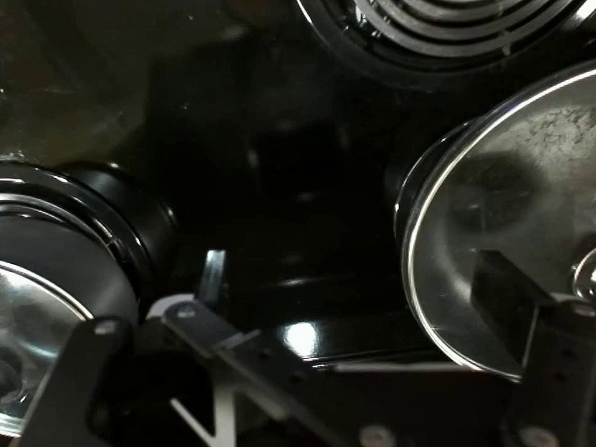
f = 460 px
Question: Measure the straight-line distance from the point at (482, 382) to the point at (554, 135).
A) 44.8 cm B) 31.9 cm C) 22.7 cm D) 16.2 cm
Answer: B) 31.9 cm

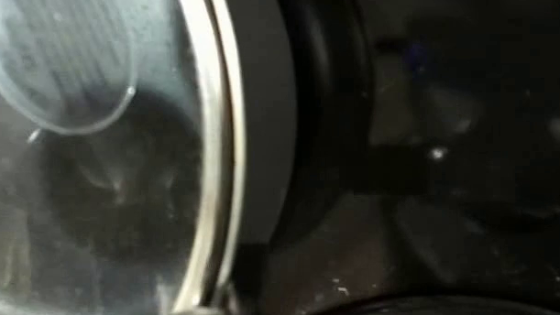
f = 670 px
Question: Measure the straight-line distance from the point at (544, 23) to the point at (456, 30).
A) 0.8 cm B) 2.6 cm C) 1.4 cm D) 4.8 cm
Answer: B) 2.6 cm

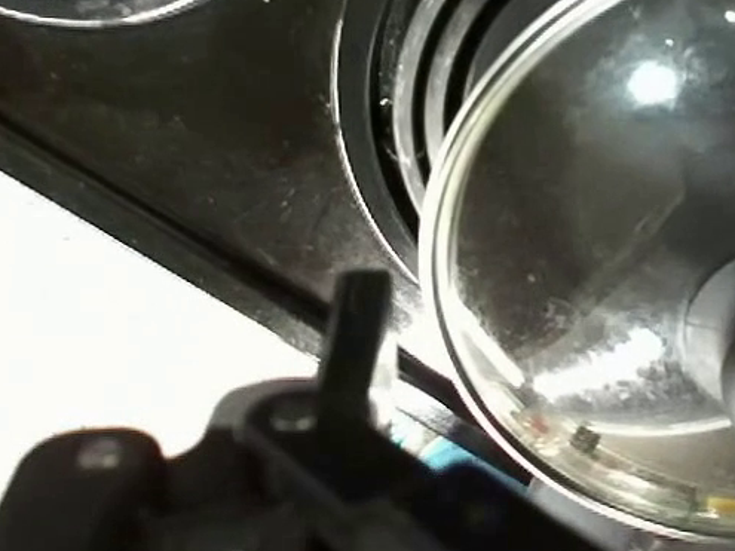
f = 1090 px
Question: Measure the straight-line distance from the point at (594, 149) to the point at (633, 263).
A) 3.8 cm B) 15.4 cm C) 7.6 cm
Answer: A) 3.8 cm

